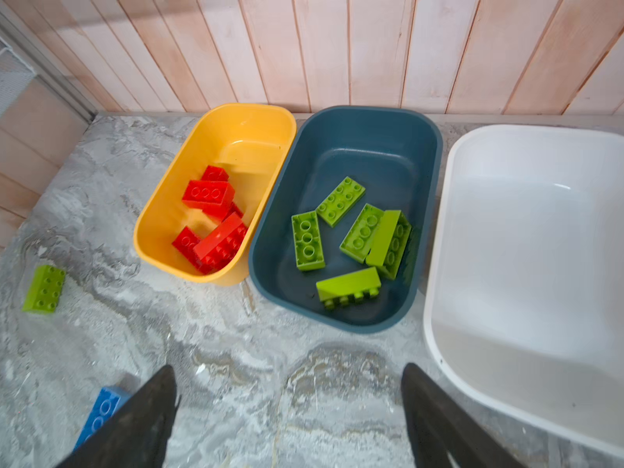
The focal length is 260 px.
Q: From where this photo was taken, how far away is the surface at column 265, row 387? Answer in a sentence.
A: Relative to the camera, the surface at column 265, row 387 sits at a depth of 0.285 metres.
Q: Check whether the distance from the camera to the surface at column 55, row 166 is below 0.3 metres.
A: No
Q: Where along the depth axis is the surface at column 550, row 46, counting from the camera? Answer in a sentence.
A: The depth of the surface at column 550, row 46 is 0.318 metres.
Q: So how far is the surface at column 55, row 166 from the surface at column 20, row 441? Answer in a sentence.
A: Going straight from the surface at column 55, row 166 to the surface at column 20, row 441 covers 0.525 metres.
Q: Depth estimate for the surface at column 199, row 433, please. Answer in a sentence.
A: The camera is separated from the surface at column 199, row 433 by 0.277 metres.
Q: Distance of the surface at column 199, row 433 relative to the surface at column 584, row 320? Answer in a sentence.
A: Measured in 3D, the distance from the surface at column 584, row 320 to the surface at column 199, row 433 is 0.393 metres.
Q: How far is the surface at column 455, row 220 from where the picture was taken? Answer in a sentence.
A: The surface at column 455, row 220 is at a depth of 0.318 metres.
Q: Which one is more distant from the lens: the surface at column 584, row 320 or the surface at column 20, row 441? Answer in a sentence.
A: For the surface at column 584, row 320 versus the surface at column 20, row 441, the deeper object is the surface at column 20, row 441.
